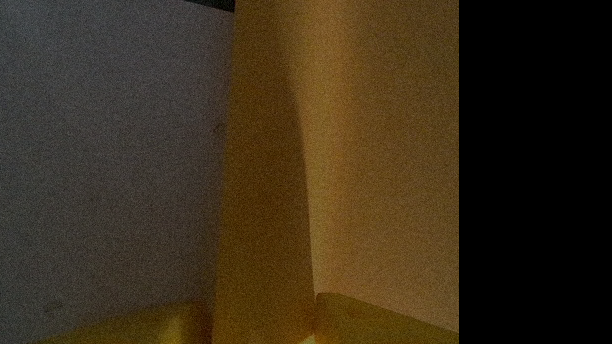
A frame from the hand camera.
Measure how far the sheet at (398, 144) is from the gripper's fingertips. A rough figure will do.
approx 5 cm

